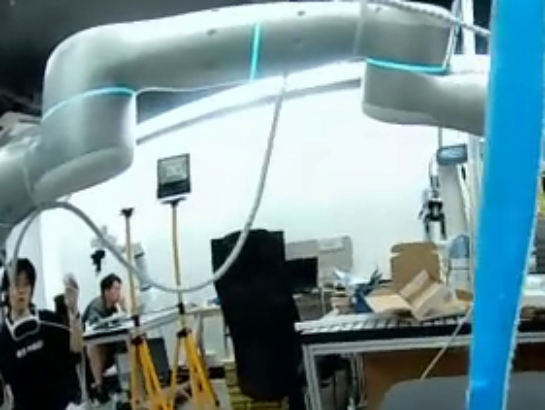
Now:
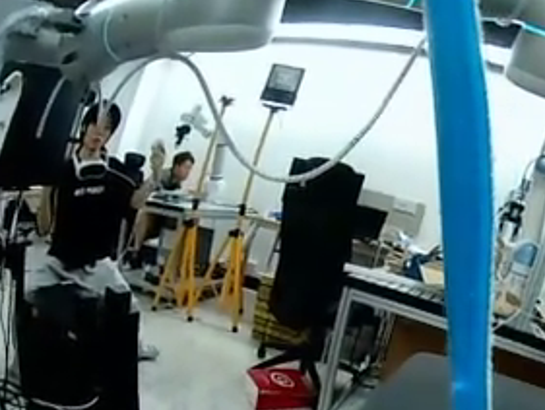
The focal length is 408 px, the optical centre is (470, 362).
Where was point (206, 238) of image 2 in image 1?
[159, 347]
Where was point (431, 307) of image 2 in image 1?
[392, 333]
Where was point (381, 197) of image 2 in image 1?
[304, 245]
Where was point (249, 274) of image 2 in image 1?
[211, 366]
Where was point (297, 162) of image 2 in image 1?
[215, 243]
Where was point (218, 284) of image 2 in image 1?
[186, 387]
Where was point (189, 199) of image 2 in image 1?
[128, 318]
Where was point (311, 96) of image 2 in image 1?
[205, 174]
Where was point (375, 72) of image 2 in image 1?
[251, 129]
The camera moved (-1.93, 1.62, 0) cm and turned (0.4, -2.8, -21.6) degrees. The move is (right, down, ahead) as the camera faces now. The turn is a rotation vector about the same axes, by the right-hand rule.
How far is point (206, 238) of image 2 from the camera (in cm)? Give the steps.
In image 1: (159, 347)
Lens distortion: too large to triangulate
Estimated depth ≈ 263.1 cm
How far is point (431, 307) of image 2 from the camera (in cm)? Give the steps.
In image 1: (392, 333)
Lens distortion: small
Corrected for the turn = (392, 333) rotated by (-0.4, 2.8, 21.6) degrees = (428, 313)
Disparity in y = 313 − 307 = 6 px, too small to triangulate
Estimated depth ≈ 136.9 cm
